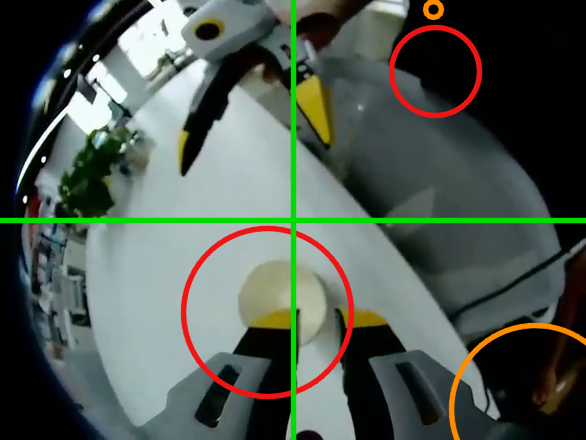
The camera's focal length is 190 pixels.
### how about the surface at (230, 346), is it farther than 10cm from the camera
yes

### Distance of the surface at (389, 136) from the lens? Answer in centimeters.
23.0cm

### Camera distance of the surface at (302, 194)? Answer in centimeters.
29.8cm

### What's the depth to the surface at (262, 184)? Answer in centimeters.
32.0cm

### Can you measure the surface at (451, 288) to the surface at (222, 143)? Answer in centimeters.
51.4cm

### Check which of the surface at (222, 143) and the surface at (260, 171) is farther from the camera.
the surface at (222, 143)

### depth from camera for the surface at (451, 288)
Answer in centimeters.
20.3cm

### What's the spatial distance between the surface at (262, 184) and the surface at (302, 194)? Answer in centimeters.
7.7cm

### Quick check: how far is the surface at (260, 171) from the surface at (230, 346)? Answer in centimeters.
29.8cm

